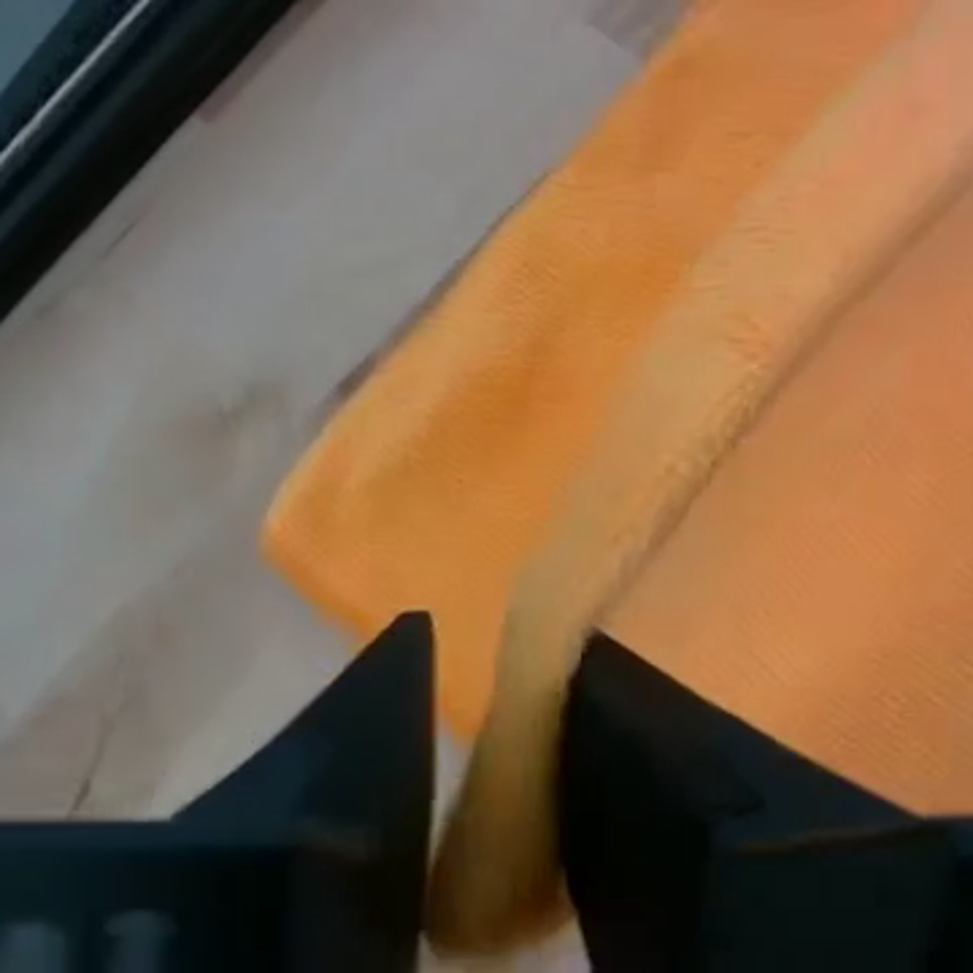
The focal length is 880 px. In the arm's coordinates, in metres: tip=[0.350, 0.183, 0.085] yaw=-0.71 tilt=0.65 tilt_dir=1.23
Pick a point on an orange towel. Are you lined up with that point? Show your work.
Orange towel: at (528, 709)
Spot straight below the gripper: (553, 680)
Error right in the picture ≈ 0.009 m, ignoring height (the point only appears left of the landing spot because of the viewpoint)
Error up in the picture ≈ -0.008 m
Picture right, in the arm's axes = (cos(yaw), sin(yaw)) = (cos(-0.71), sin(-0.71)) = (0.758, -0.652)
Picture up, in the arm's axes = (-sin(yaw), cos(yaw)) = (0.652, 0.758)
Move = error right * picture right + error up * picture up = 0.009 * (0.758, -0.652) + (-0.008) * (0.652, 0.758) = (0.002, -0.012) m
Target = tip + move = (0.350, 0.183) + (0.002, -0.012) = (0.352, 0.171) m
Length of the move = sqrt(0.002^2 + (-0.012)^2) = 0.012 m
Lined up (within 0.02 m)? 0.012 < 0.02, so yes
